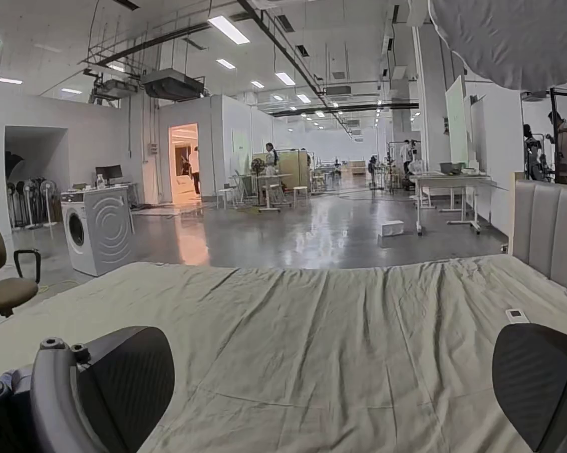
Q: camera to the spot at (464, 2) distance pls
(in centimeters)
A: 76cm.
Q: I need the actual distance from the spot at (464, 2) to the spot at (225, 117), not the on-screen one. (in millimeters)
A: 7078mm.
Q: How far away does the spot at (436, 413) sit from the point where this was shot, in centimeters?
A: 41cm.
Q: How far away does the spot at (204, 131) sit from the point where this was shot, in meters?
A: 7.33m.
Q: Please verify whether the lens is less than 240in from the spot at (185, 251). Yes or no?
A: Yes.
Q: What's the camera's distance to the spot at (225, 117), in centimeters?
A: 715cm.
